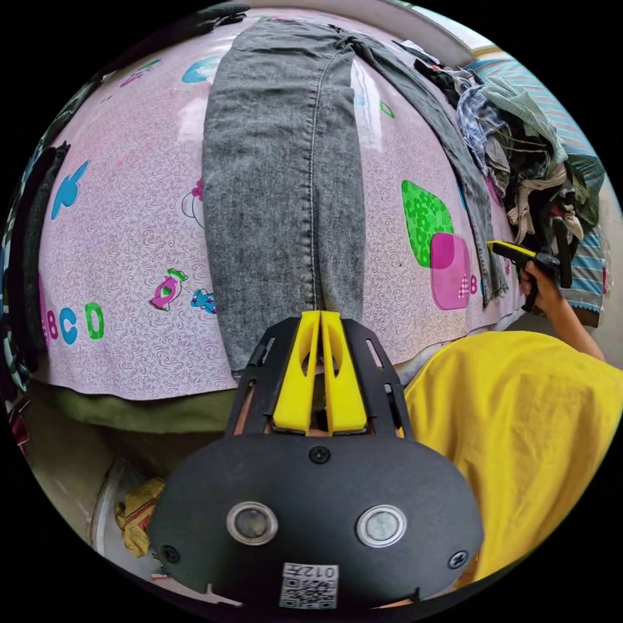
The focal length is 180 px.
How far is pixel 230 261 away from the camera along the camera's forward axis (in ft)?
0.456

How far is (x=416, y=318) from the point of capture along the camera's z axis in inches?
8.13

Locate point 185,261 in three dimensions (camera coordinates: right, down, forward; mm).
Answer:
(-112, -49, 131)

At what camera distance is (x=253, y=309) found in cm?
15.1

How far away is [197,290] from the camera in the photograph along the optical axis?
0.455 feet

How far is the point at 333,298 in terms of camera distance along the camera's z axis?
0.163 m

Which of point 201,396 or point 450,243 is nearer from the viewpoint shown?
point 201,396

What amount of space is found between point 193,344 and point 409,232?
0.257 metres

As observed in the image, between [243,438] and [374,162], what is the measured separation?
10.37 inches

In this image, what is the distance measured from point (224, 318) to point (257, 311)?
1.19 inches

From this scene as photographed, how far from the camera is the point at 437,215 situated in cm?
20.9

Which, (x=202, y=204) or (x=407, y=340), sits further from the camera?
(x=407, y=340)

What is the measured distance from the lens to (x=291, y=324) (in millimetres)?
109

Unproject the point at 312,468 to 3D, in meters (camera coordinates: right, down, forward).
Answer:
(0.000, 0.045, 0.043)

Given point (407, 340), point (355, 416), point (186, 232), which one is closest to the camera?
point (355, 416)

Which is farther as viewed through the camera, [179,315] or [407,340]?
[407,340]

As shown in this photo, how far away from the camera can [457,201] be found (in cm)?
22.5

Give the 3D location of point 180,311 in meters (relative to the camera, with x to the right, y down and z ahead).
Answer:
(-0.117, -0.005, 0.135)

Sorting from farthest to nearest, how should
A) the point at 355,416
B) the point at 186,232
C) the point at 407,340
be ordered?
the point at 407,340 > the point at 186,232 > the point at 355,416

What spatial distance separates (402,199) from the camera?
0.572 ft

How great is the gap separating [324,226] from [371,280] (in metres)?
0.071

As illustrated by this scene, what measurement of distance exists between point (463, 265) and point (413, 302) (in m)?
0.156

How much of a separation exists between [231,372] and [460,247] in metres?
0.371
